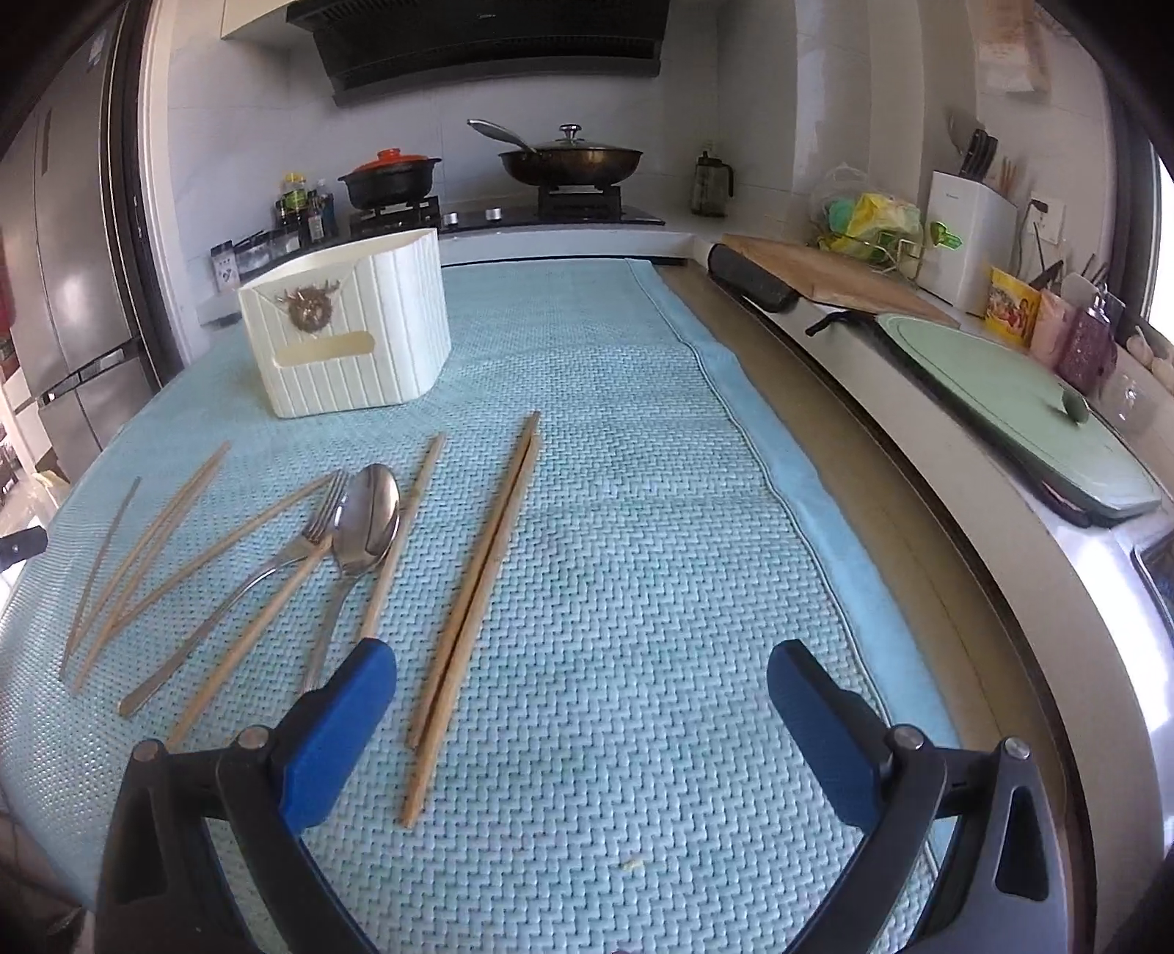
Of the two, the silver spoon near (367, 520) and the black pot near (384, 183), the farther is the black pot.
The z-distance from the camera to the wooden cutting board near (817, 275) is 34.5 centimeters.
